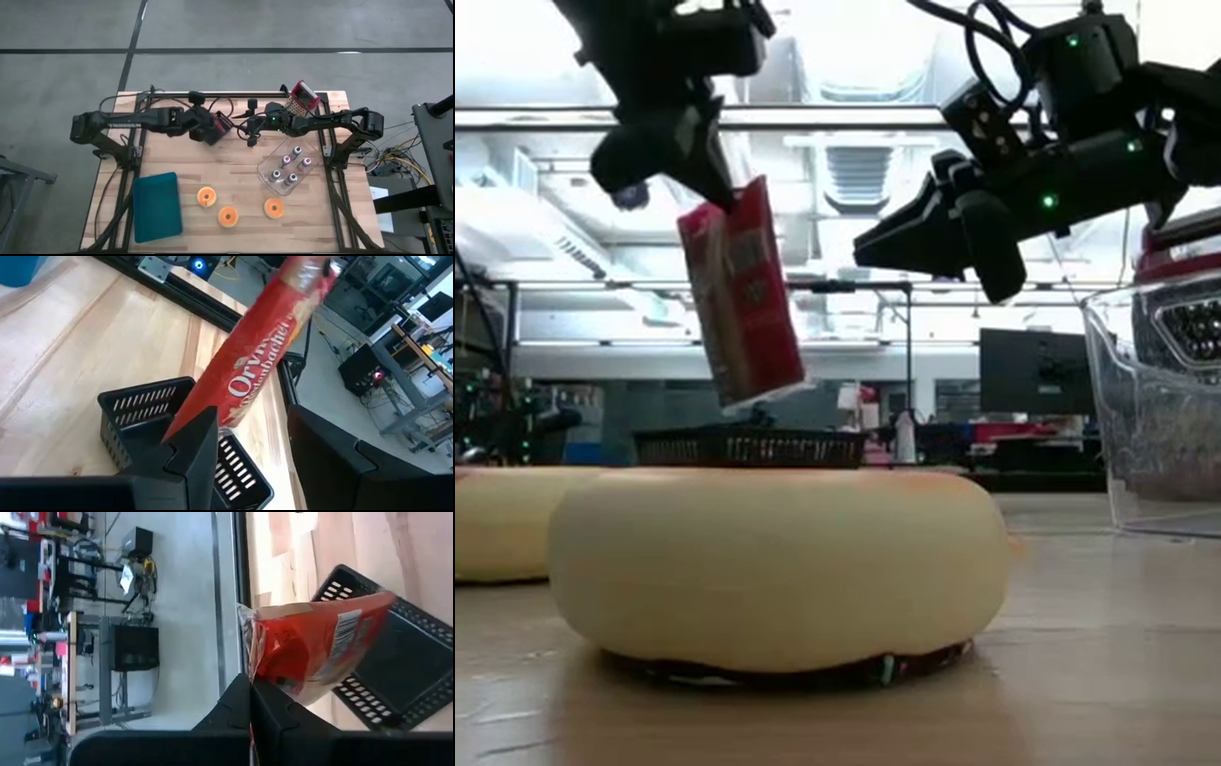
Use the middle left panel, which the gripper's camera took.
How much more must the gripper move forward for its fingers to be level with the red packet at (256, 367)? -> 4.4 centimetres
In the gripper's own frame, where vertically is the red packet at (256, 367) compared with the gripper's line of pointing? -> 0.7 centimetres up
